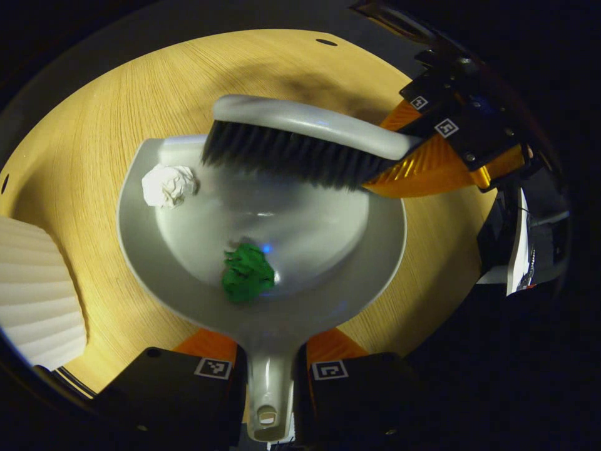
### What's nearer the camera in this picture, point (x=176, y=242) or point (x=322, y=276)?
point (x=176, y=242)

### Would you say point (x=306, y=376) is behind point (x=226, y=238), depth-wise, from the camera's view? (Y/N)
N

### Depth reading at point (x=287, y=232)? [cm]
roughly 14.7 centimeters

